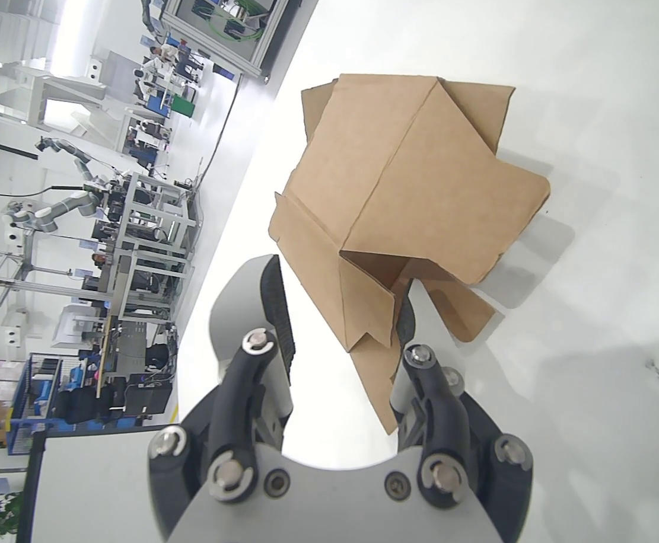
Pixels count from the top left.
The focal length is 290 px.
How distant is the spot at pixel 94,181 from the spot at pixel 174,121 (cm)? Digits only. 597
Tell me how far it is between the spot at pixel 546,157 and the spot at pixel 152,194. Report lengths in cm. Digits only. 512
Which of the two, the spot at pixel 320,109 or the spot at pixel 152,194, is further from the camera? spot at pixel 152,194
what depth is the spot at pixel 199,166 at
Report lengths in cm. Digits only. 442
